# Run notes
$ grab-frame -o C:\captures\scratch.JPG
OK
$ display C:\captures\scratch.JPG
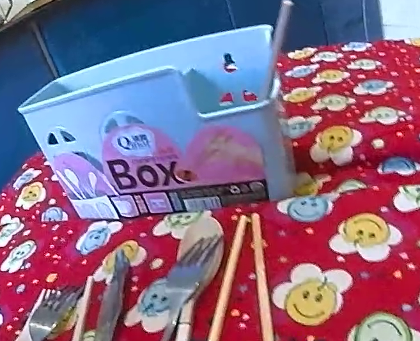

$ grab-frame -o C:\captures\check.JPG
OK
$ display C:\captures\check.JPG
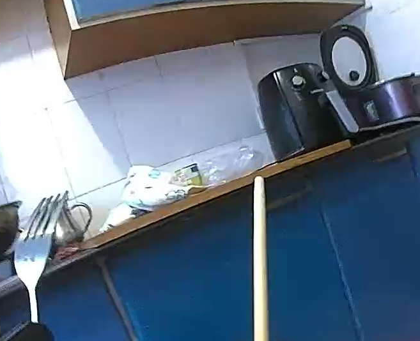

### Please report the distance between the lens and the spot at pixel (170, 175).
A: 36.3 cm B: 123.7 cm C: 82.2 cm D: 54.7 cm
C: 82.2 cm

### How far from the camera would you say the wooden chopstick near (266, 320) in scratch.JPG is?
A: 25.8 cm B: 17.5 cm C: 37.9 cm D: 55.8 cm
B: 17.5 cm

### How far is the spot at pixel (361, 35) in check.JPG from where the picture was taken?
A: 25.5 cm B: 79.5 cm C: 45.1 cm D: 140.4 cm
D: 140.4 cm

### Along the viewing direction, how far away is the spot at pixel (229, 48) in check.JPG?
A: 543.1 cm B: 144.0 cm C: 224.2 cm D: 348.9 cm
B: 144.0 cm

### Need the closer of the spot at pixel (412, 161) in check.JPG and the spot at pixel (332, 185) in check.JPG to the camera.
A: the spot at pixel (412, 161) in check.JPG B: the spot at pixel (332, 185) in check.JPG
B: the spot at pixel (332, 185) in check.JPG

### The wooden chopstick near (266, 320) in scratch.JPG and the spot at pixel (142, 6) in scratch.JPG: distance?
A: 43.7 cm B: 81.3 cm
B: 81.3 cm

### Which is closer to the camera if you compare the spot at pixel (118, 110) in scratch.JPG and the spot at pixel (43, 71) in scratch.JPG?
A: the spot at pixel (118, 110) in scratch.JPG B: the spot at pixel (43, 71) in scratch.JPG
A: the spot at pixel (118, 110) in scratch.JPG

